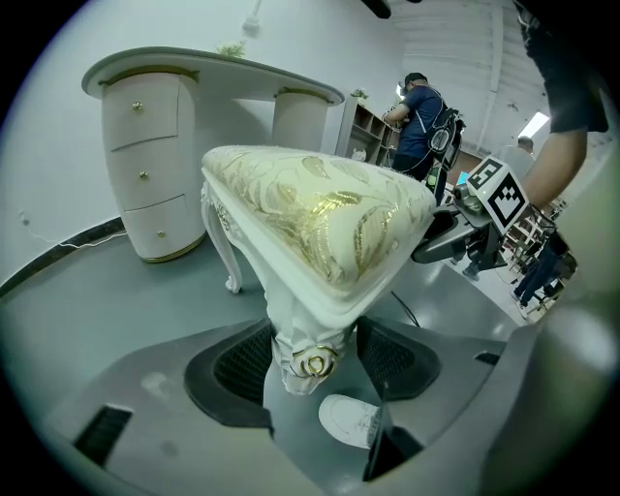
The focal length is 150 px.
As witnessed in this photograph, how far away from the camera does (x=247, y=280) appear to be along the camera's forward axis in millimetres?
461

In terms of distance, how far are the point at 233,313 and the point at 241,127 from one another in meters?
0.630

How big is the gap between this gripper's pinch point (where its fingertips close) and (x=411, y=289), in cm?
60.7

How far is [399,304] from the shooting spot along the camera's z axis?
48.1 centimetres

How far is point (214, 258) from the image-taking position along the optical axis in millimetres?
517

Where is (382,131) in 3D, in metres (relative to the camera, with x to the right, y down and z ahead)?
(0.804, -1.345, 1.327)

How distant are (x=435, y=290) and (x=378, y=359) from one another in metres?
0.711

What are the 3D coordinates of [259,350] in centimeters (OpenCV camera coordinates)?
(-3.1, 6.0, 7.2)

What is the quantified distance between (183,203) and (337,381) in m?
0.723

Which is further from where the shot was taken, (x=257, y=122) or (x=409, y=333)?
(x=257, y=122)

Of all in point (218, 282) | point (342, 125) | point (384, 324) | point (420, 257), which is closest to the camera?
point (384, 324)

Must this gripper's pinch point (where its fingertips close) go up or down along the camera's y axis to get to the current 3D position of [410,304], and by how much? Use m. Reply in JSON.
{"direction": "down", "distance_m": 0.163}

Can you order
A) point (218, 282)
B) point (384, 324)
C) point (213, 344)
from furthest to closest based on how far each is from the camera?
point (218, 282) → point (384, 324) → point (213, 344)

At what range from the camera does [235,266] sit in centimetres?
36.2

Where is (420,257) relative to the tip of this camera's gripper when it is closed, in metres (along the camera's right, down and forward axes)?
(0.146, -0.040, 0.070)

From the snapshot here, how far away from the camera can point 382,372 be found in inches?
2.41

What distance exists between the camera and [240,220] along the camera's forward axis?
9.4 centimetres

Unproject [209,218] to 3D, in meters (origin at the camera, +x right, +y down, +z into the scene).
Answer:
(-0.208, -0.059, 0.258)

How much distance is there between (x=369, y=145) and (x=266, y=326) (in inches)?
79.82

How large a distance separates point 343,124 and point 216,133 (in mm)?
1227

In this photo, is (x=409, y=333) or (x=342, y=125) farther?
(x=342, y=125)

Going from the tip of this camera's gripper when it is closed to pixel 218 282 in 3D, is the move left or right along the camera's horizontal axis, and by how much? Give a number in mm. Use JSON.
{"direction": "left", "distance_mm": 324}

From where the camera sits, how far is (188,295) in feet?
1.227

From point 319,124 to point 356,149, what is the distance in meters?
0.988

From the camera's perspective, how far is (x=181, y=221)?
447 mm

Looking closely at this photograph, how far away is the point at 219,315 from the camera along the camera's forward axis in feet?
1.160
